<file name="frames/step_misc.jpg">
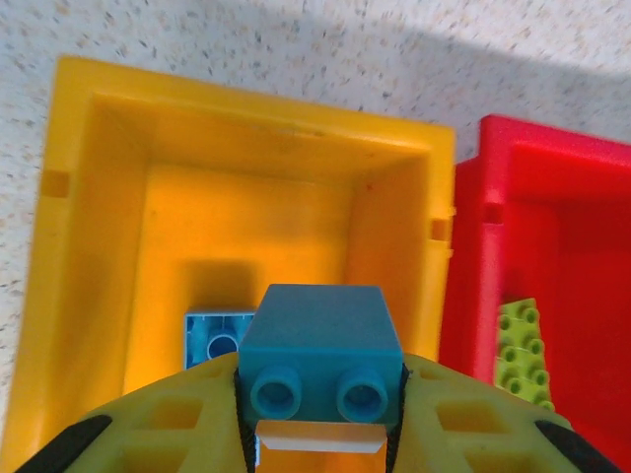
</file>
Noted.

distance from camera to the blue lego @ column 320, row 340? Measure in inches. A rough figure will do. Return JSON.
{"result_in": 3}
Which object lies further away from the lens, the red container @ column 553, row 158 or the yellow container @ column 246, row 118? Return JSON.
{"result": "red container"}
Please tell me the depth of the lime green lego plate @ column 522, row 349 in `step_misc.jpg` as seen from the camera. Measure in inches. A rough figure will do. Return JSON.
{"result_in": 8}
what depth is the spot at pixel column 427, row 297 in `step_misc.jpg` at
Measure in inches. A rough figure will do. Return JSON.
{"result_in": 5}
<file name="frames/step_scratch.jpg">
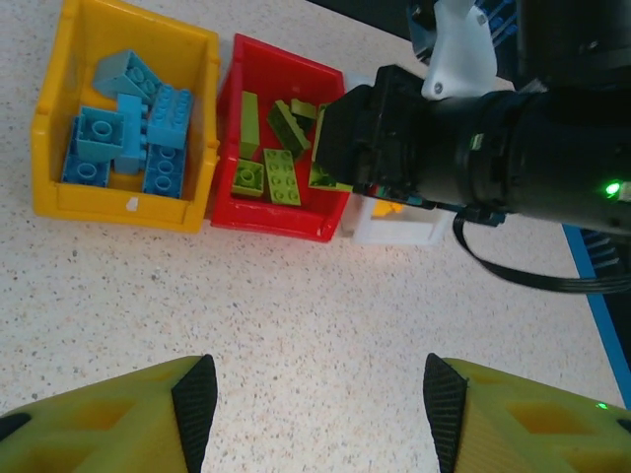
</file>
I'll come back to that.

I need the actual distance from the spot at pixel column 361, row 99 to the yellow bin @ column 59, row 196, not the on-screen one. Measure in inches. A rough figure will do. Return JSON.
{"result_in": 9}
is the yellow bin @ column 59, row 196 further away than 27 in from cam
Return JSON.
{"result": false}
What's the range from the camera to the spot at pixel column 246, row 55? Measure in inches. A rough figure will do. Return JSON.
{"result_in": 15}
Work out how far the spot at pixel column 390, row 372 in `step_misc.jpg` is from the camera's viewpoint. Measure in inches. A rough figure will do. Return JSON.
{"result_in": 3}
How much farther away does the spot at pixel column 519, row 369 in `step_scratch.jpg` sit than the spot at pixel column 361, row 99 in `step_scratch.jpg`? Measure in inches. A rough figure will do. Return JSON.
{"result_in": 11}
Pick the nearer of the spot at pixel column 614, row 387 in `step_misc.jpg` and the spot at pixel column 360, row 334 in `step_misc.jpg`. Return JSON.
{"result": "spot at pixel column 360, row 334 in `step_misc.jpg`"}
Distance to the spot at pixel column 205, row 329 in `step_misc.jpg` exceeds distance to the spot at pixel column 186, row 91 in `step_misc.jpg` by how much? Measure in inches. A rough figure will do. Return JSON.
{"result_in": 2}
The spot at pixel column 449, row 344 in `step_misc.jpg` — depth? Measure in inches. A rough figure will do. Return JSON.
{"result_in": 5}
